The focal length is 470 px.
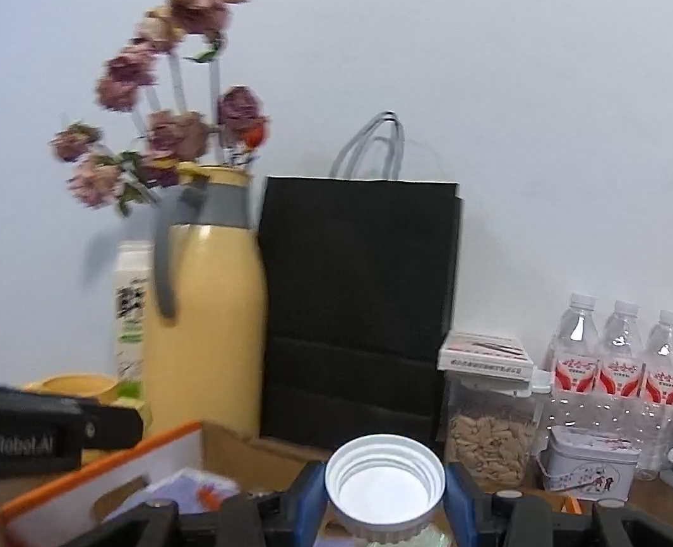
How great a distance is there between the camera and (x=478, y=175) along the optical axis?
60.7 cm

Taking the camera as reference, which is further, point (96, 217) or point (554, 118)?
point (96, 217)

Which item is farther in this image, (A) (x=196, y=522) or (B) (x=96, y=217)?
(B) (x=96, y=217)

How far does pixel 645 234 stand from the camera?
1.737 ft

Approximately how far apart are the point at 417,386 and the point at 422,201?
207 mm

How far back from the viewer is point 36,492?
22.6cm

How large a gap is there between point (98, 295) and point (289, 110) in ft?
1.616

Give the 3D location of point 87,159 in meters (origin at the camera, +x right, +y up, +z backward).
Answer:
(-0.324, 0.161, -0.540)

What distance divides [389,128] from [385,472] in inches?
22.97

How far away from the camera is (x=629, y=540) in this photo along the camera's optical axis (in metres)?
0.060

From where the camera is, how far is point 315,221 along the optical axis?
1.876 feet

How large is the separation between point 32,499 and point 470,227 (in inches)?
22.42

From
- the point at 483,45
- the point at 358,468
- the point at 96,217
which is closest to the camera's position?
the point at 358,468

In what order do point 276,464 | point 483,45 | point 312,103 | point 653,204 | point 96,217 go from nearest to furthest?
point 276,464 → point 653,204 → point 483,45 → point 312,103 → point 96,217

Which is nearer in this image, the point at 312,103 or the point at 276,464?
the point at 276,464

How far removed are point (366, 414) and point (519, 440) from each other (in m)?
0.179

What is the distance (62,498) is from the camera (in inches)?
9.54

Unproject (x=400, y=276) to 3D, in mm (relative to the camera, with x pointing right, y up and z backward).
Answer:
(71, -3, -522)

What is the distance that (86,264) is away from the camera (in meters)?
0.840

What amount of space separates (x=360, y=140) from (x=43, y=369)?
0.821 meters

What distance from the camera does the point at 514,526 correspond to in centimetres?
7.2

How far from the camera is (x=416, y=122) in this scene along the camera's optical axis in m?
0.636

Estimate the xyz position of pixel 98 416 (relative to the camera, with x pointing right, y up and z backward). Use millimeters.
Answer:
(-65, -35, -111)
